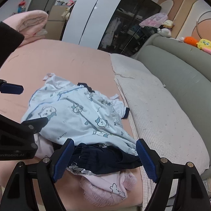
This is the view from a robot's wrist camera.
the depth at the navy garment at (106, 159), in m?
0.138m.

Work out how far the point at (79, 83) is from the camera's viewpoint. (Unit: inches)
14.7in.

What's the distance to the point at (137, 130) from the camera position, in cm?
32.9cm.

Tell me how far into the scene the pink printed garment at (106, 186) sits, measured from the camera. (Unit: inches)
4.4in.

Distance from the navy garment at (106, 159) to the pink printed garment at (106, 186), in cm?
4.6cm.

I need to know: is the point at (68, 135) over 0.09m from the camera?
Yes.

